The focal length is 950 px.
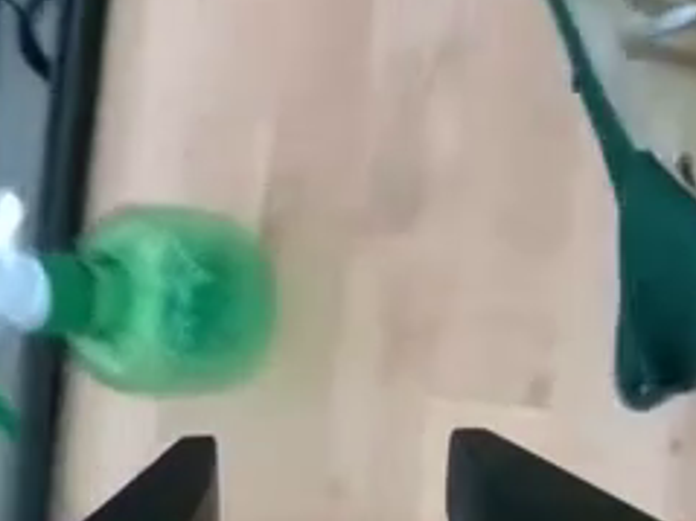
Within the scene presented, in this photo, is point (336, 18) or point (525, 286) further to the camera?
point (336, 18)

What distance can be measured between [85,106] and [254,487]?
8.60 inches

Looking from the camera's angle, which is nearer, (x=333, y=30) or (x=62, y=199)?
(x=333, y=30)

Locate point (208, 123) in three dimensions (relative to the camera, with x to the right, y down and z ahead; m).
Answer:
(-0.069, -0.067, 0.459)

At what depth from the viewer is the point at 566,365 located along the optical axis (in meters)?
0.367

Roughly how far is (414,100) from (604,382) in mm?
139

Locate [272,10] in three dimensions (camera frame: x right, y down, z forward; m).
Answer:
(-0.037, -0.117, 0.447)

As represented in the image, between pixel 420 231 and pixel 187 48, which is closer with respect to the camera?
pixel 420 231

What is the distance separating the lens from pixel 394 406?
39.9 cm

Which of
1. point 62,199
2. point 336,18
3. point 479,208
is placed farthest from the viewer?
point 62,199

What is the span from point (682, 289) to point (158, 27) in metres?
0.343

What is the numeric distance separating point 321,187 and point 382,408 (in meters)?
0.102

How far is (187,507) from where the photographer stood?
8.2 cm

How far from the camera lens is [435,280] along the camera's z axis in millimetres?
396

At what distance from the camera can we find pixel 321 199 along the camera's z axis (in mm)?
425

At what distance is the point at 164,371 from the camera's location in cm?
39.5

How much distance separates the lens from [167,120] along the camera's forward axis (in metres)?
0.472

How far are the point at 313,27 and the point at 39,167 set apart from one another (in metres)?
0.167

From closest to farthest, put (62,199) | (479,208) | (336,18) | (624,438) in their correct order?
(624,438), (479,208), (336,18), (62,199)

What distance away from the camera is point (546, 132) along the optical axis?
37.9 cm

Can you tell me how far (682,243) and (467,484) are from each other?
12.6 cm

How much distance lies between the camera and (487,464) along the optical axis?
0.314ft

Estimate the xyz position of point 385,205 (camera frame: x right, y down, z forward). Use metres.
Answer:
(0.015, -0.023, 0.410)
